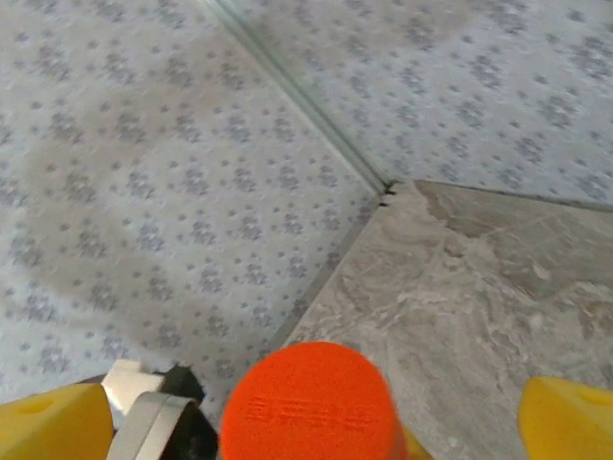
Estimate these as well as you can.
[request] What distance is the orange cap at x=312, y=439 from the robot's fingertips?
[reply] around 0.033 meters
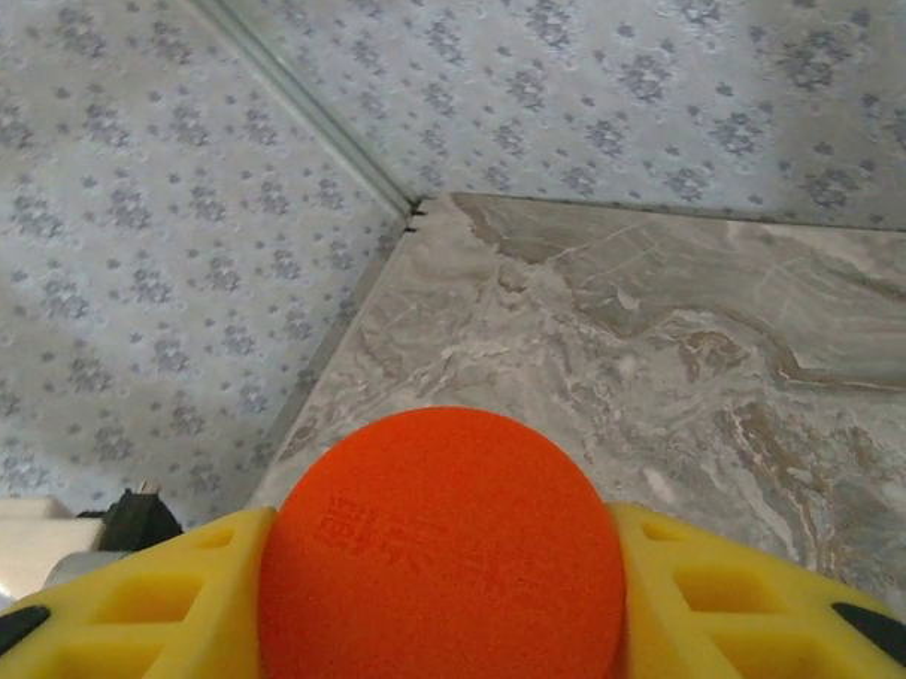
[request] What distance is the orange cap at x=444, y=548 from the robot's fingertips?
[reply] around 0.012 meters
